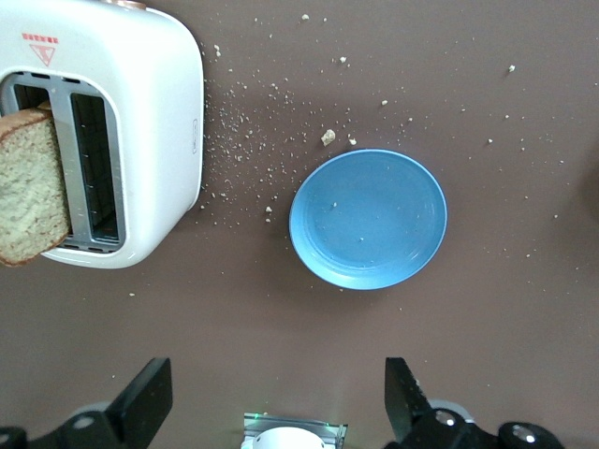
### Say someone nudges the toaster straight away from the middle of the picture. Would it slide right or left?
left

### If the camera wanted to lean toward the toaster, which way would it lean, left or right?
left

